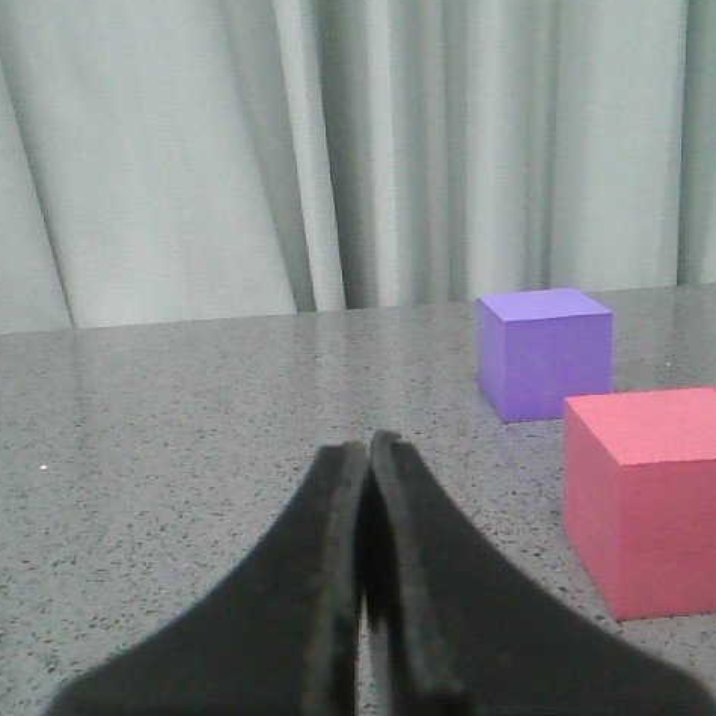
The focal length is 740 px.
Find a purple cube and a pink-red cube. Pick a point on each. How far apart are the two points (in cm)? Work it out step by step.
Purple cube: at (541, 339), depth ≈ 40.4 cm
Pink-red cube: at (683, 486), depth ≈ 24.2 cm
Gap across the image ≈ 4.4 cm
Depth gap = 40.4 - 24.2 = 16.2 cm
Distance = √(gap across the image² + depth gap²) = √(4.4² + 16.2²) = 16.8 cm
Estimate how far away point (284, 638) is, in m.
0.063
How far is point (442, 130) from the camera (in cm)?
66.2
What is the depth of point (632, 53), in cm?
63.3
